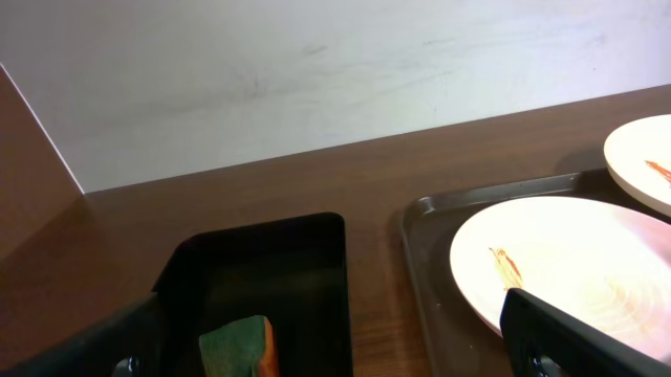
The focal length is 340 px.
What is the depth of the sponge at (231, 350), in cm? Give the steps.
True span: about 5.7 cm
Opposite edges: (201, 356), (273, 344)
Span in the image = sqrt((273 - 201)^2 + (356 - 344)^2) = 73 px
Distance = focal length * true span / span in the image = 340 * 5.7 / 73 = 26.5 cm
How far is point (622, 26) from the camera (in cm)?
52.1
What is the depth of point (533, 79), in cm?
56.5
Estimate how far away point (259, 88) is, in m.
0.578
